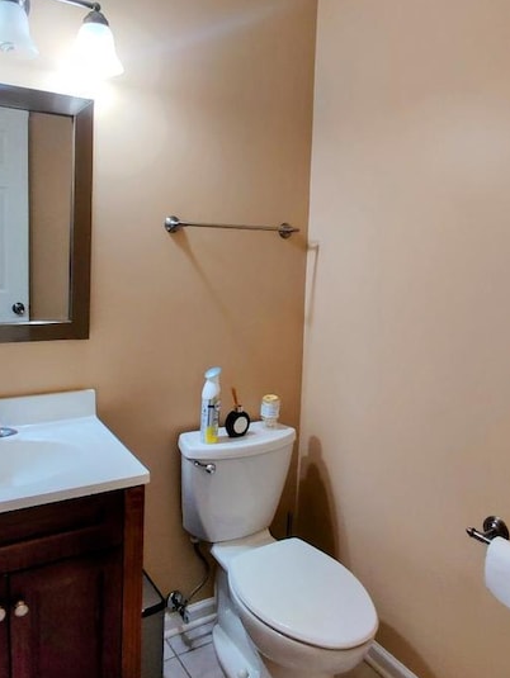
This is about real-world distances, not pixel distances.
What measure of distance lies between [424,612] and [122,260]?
4.83 ft

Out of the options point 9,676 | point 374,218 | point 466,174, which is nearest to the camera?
point 9,676

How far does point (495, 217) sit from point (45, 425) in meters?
1.43

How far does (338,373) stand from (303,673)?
94 cm

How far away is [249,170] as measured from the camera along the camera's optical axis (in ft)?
6.35

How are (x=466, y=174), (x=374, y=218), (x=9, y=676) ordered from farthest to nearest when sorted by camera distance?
(x=374, y=218)
(x=466, y=174)
(x=9, y=676)

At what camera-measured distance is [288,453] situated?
1942 mm

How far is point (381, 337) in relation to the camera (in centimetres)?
186

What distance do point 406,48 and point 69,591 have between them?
1817 mm

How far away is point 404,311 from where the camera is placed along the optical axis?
5.78 feet

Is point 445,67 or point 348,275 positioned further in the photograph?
point 348,275

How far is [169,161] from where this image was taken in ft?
5.74

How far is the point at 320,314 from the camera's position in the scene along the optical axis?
211 cm

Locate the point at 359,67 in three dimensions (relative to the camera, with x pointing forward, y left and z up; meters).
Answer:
(1.84, -0.37, 0.96)

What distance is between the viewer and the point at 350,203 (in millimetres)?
1931

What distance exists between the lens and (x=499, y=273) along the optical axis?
1.48 m

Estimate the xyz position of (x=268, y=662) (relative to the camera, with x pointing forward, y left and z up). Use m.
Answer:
(1.67, -0.04, -0.95)

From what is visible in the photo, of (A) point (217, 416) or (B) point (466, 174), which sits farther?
(A) point (217, 416)

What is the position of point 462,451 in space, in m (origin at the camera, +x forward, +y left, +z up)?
(1.62, -0.61, -0.32)

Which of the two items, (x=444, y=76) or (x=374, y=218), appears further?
(x=374, y=218)

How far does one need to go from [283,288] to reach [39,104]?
3.50 feet

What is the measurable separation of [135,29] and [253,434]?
139 cm

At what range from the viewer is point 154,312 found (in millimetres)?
1811
